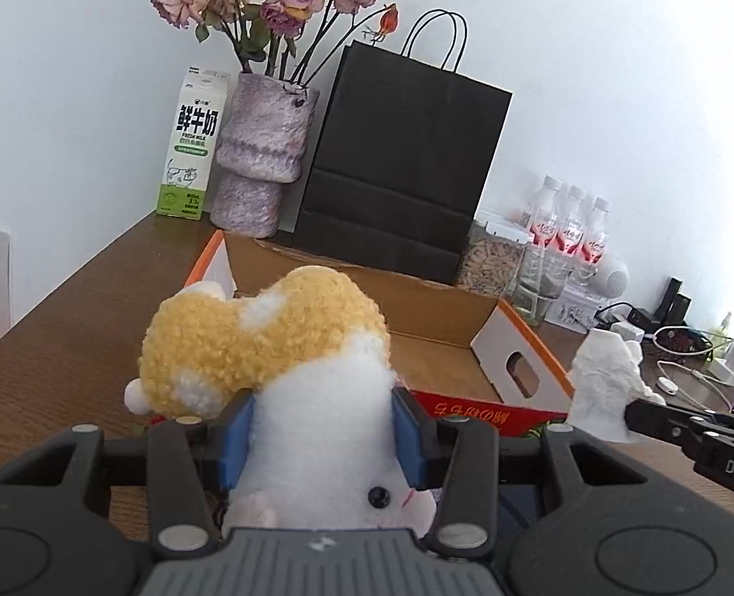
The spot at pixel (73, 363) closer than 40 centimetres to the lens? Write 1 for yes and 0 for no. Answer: 1
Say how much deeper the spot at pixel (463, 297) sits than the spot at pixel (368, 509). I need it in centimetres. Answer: 41.6 centimetres
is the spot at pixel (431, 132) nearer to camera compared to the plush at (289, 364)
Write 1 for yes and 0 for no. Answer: 0
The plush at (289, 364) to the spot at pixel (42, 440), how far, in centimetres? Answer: 21.7 centimetres
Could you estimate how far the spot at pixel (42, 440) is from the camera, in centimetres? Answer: 23.8 centimetres
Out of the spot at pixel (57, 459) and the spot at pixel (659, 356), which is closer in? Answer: The spot at pixel (57, 459)
